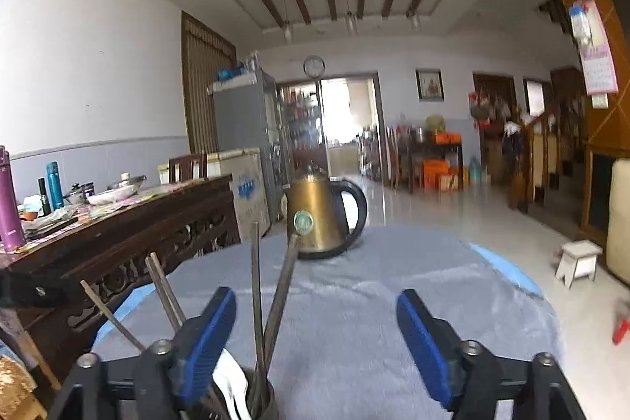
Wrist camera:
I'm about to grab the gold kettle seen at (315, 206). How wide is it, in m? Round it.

Best guess: 0.20 metres.

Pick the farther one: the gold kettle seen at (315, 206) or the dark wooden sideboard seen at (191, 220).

The dark wooden sideboard, by depth.

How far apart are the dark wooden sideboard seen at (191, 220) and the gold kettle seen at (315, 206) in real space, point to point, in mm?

I'd say 442 millimetres.

